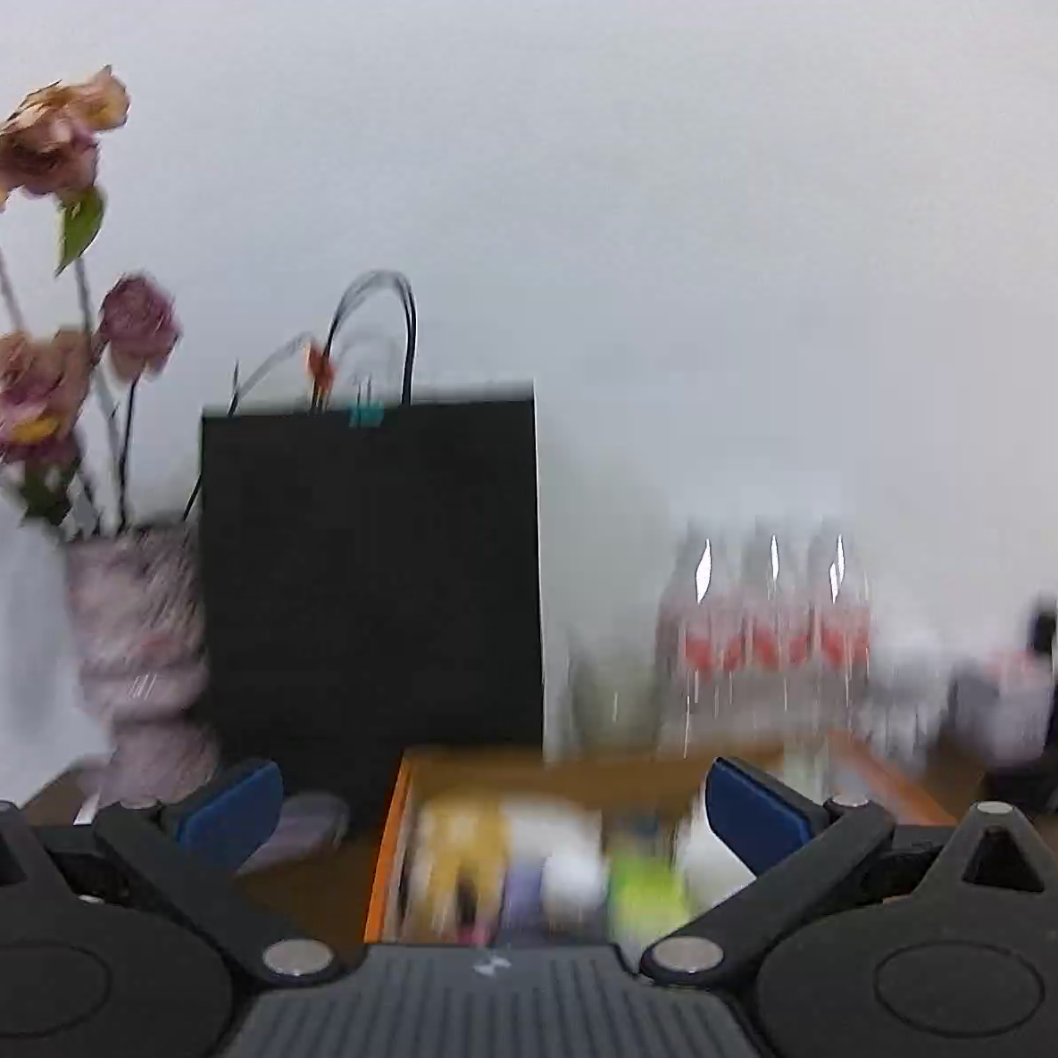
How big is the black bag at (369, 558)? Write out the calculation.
True span ≈ 29.3 cm
Opposite edges: (363, 414), (382, 810)
Apparent span = sqrt((382 - 363)^2 + (810 - 414)^2) = 396 px
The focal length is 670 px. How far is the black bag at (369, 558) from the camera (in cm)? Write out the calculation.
Distance from the camera = focal length * true span / apparent span = 670 * 29.3 / 396 = 49.6 cm
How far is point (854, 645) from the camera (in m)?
0.52
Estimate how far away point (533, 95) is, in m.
0.47
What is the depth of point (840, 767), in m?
0.44
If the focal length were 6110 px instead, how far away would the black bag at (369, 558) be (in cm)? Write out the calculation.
Distance from the camera = focal length * true span / apparent span = 6110 * 29.3 / 396 = 452.1 cm
